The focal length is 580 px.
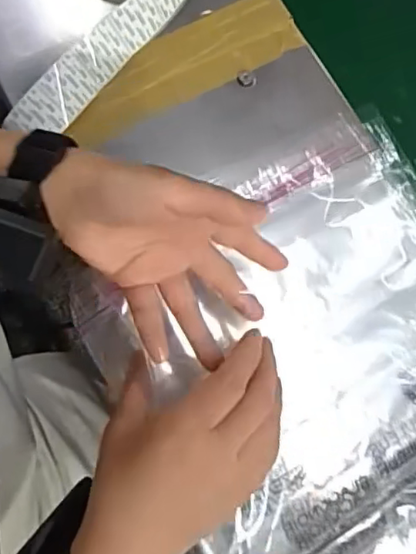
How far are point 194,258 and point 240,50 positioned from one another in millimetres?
200

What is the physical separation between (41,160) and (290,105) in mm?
232

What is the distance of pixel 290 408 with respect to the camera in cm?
42.7

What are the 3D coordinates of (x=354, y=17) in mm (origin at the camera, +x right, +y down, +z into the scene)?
(172, -304, 657)

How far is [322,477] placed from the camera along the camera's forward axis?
426mm

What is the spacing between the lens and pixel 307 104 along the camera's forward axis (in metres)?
0.46

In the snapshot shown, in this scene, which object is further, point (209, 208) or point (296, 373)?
point (296, 373)

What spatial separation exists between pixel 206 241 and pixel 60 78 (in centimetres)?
17.1

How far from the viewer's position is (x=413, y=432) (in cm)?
44.1

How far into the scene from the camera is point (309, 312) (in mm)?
441

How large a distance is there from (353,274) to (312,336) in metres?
0.06

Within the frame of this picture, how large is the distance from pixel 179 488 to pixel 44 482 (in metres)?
0.20

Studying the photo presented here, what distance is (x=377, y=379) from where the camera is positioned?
0.44 meters

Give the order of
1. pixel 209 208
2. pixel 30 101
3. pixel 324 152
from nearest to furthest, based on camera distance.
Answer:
1. pixel 209 208
2. pixel 30 101
3. pixel 324 152

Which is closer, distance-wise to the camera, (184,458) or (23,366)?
(184,458)

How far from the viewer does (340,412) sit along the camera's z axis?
43.2 centimetres

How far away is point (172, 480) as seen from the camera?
33.1cm

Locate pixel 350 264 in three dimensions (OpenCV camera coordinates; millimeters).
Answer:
(104, -12, 445)

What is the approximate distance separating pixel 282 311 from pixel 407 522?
14.5 cm

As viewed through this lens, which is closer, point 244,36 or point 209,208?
point 209,208

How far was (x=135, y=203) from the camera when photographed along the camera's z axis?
307 mm

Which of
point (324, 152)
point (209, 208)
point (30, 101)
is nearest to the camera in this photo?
point (209, 208)

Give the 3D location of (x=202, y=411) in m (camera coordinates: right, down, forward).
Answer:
(-0.005, 0.072, 0.340)
